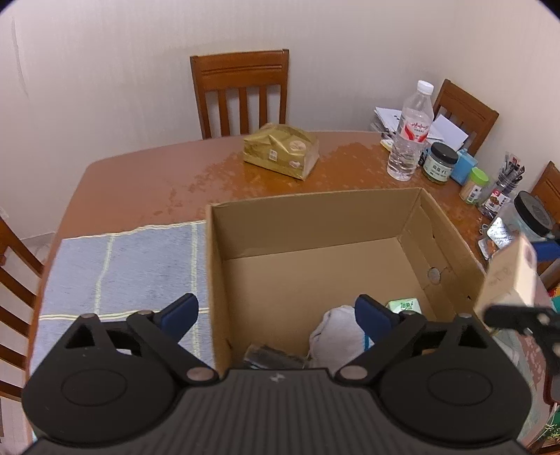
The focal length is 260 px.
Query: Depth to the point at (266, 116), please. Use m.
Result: 1.029 meters
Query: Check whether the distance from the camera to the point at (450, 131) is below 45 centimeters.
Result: No
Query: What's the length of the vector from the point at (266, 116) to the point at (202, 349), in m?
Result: 0.990 meters
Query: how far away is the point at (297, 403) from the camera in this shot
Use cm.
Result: 4.9 centimeters
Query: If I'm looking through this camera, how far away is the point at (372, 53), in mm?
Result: 902 millimeters
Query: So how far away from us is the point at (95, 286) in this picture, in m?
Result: 0.304 meters
